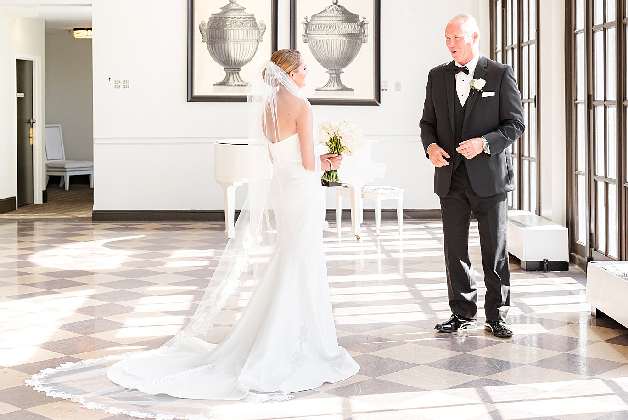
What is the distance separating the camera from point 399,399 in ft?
10.4

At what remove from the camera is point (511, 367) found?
356 cm

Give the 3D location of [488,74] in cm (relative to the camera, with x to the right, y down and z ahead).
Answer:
(94, -73, 396)

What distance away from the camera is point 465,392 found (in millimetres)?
3221

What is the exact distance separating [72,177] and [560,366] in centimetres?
1307

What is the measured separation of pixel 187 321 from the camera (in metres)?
4.50

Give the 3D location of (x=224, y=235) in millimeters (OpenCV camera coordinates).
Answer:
(-985, 286, 8121)

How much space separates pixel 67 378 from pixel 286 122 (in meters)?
1.58

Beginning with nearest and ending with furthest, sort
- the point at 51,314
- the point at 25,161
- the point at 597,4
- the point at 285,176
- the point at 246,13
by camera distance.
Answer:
the point at 285,176, the point at 51,314, the point at 597,4, the point at 246,13, the point at 25,161

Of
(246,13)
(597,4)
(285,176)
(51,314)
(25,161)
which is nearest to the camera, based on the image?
(285,176)

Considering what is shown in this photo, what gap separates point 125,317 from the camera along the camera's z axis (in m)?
4.61

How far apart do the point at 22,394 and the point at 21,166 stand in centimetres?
828

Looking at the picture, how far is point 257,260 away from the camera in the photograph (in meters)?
3.63

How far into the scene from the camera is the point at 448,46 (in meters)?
4.03

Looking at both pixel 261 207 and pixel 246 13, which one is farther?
pixel 246 13

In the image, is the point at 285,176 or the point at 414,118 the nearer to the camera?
the point at 285,176

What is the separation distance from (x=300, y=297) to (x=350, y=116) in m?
6.02

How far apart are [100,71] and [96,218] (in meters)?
1.86

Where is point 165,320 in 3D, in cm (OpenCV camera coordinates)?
(-92, 68, 454)

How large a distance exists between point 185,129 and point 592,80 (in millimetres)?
5233

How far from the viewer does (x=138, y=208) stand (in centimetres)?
947

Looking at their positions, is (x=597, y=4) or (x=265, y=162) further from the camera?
(x=597, y=4)

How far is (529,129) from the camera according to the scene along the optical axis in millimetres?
7398
